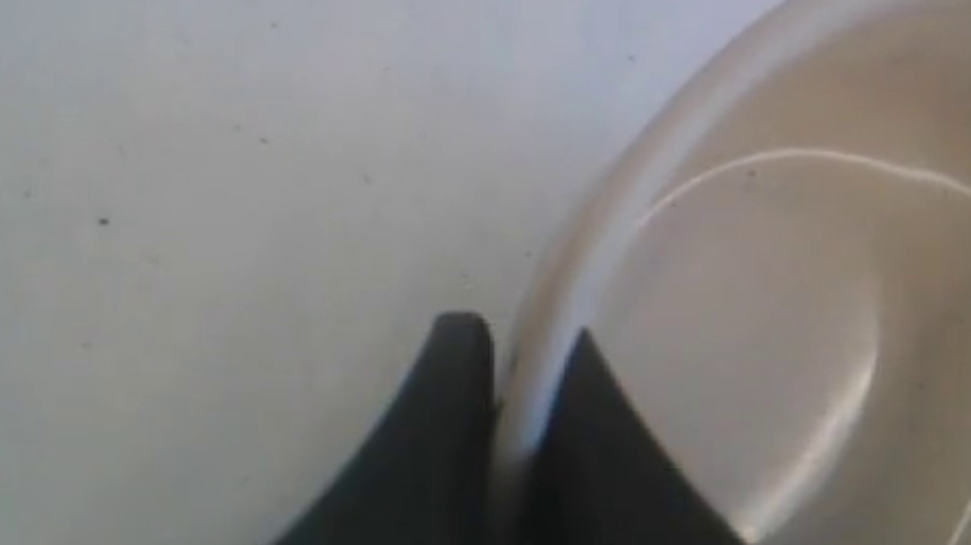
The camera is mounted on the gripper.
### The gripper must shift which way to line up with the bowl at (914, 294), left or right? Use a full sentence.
In the photo, the bowl at (914, 294) is found to the right of the gripper.

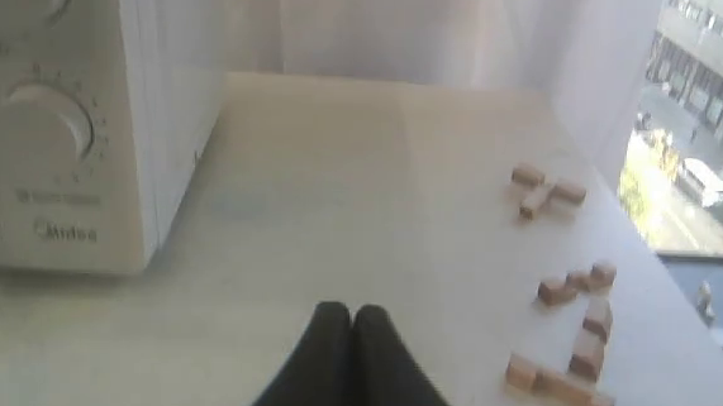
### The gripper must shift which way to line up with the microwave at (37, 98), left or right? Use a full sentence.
In the photo, the microwave at (37, 98) is found to the left of the gripper.

